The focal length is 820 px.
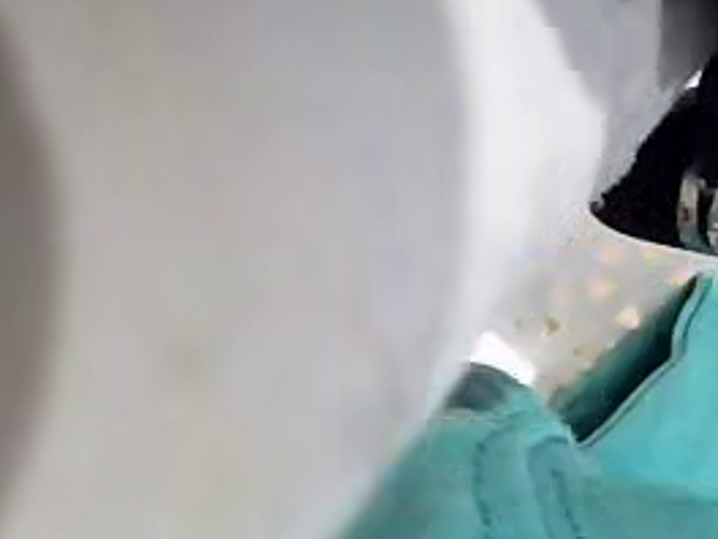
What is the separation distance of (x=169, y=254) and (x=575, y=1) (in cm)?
4.6

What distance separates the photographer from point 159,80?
68 millimetres

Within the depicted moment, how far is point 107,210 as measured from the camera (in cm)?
6.8

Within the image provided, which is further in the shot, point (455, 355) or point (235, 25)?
point (455, 355)

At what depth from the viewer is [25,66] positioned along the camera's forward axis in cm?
6.6

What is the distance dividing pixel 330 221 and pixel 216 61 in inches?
0.76

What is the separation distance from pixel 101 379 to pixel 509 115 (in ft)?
0.156

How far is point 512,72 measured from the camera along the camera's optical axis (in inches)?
3.21

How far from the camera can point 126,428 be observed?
0.235 feet

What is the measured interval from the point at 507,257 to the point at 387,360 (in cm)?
1.8

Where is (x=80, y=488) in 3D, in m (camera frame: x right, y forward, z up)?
(-0.023, 0.069, -0.018)

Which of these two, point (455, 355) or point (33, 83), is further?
point (455, 355)

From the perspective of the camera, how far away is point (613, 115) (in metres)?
0.092

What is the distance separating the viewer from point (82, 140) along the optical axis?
67mm

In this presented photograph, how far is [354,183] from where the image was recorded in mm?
79

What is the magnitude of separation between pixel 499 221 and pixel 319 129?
0.086 feet

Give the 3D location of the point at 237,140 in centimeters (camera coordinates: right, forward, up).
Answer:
(-1.1, 7.2, 1.2)

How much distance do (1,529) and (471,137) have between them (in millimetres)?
55

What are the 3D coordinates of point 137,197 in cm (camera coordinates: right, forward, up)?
(-1.9, 6.9, 0.6)

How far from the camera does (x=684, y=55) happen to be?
0.286 ft
